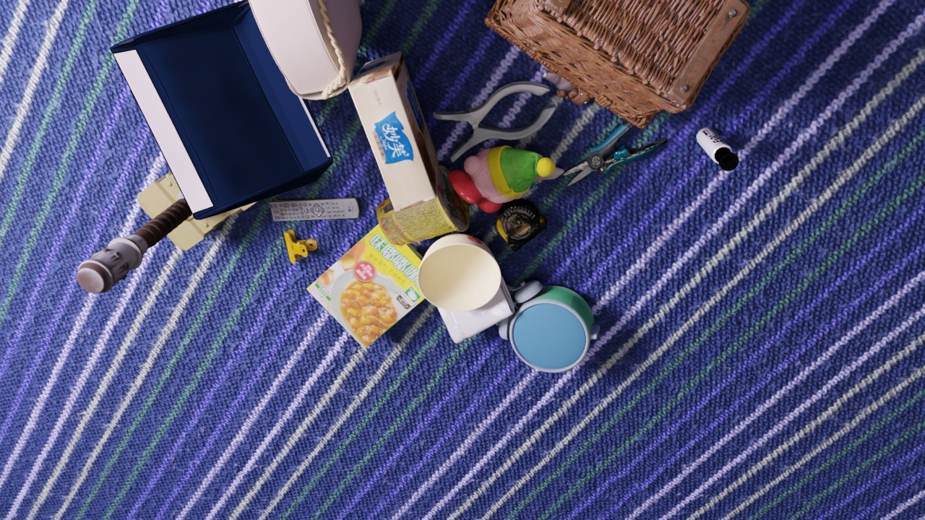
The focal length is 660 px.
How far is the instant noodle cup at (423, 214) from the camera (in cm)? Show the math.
Edge pixels: (386, 235), (457, 194)
Physical span ≈ 11.7 cm
Span in pixels = sqrt((457 - 386)^2 + (235 - 194)^2) = 82 px
Depth = focal length * physical span / span in pixels = 660 * 11.7 / 82 = 94.2 cm
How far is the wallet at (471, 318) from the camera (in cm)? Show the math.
Edge pixels: (445, 326), (512, 295)
Physical span ≈ 11.1 cm
Span in pixels = sqrt((512 - 445)^2 + (326 - 295)^2) = 74 px
Depth = focal length * physical span / span in pixels = 660 * 11.1 / 74 = 99.0 cm
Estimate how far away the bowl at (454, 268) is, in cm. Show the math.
Edge pixels: (417, 275), (501, 275)
Physical span ≈ 12.1 cm
Span in pixels = 501 - 417 = 84 px
Depth = focal length * physical span / span in pixels = 660 * 12.1 / 84 = 95.1 cm
